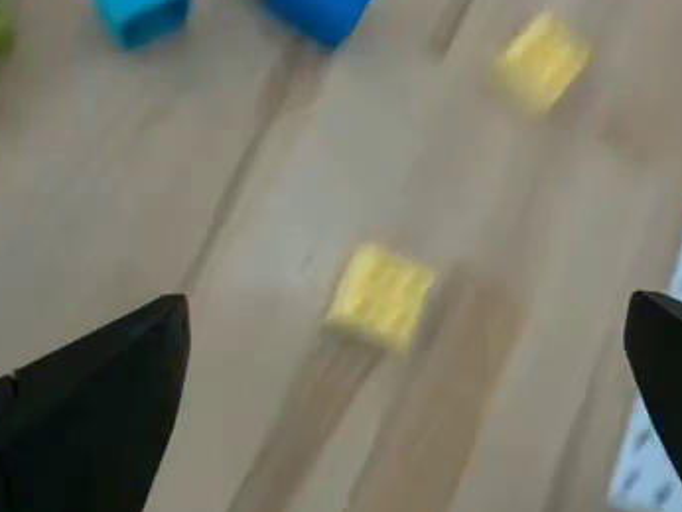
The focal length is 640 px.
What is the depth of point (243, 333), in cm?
25.7
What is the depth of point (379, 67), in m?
0.288
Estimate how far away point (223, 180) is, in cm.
26.2
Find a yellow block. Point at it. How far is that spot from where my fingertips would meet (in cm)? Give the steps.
Where the fingertips would meet: at (413, 318), depth ≈ 11.0 cm
Yellow block: at (385, 282), depth ≈ 25.6 cm
Ahead = object depth − fingertip depth = 25.6 − 11.0 = 14.6 cm
Right of the fingertips ≈ 0.2 cm
Down from the fingertips ≈ 1.1 cm
Total distance = √(ahead² + right² + down²) = √(14.6² + 0.2² + 1.1²) = 14.6 cm
